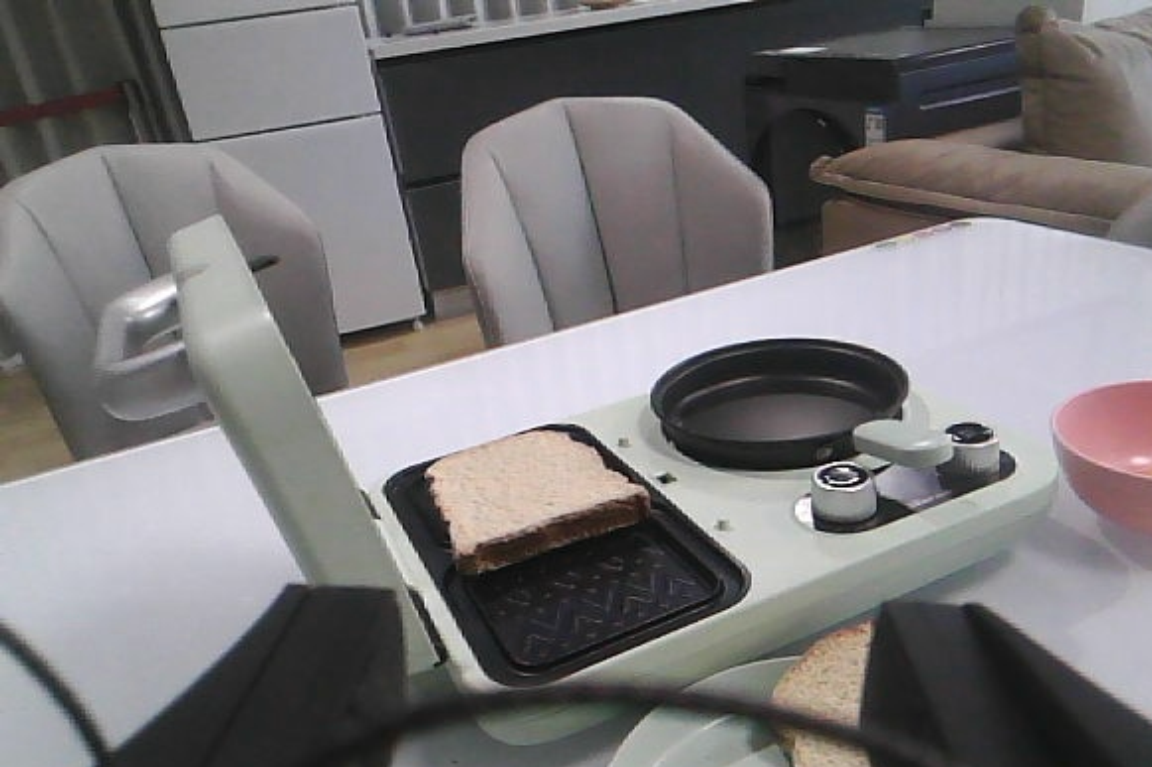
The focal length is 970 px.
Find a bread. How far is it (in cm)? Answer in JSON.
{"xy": [518, 496], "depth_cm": 53.8}
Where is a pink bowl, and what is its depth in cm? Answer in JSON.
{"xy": [1131, 437], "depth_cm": 61.3}
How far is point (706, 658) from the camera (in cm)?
45.5
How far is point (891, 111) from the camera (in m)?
2.088
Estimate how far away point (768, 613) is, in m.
0.462
